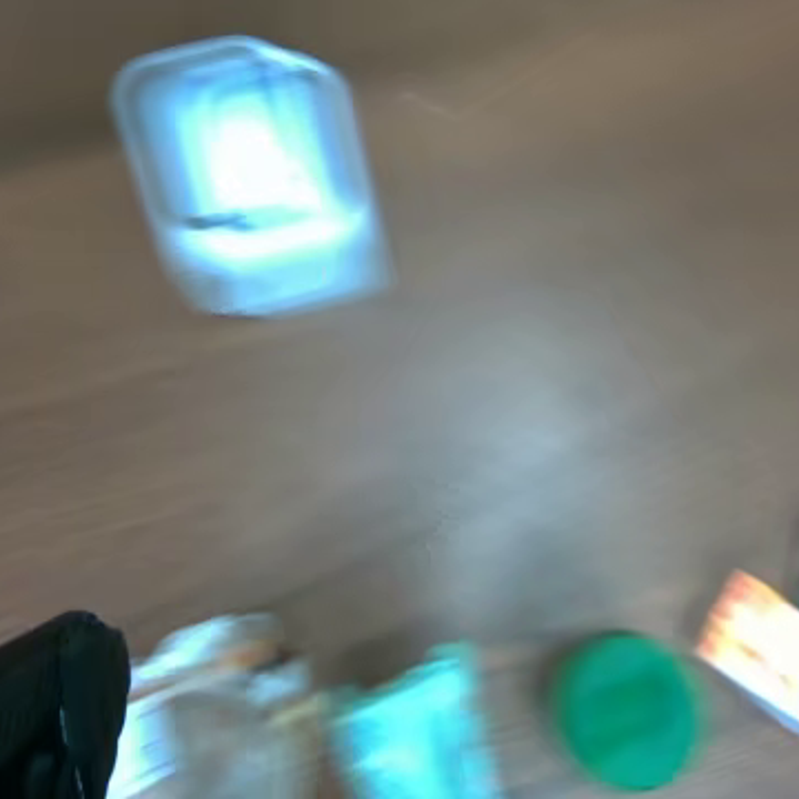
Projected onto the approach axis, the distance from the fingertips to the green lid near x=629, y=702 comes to 15.5 centimeters.
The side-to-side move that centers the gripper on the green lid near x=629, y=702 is 7.3 centimeters to the right.
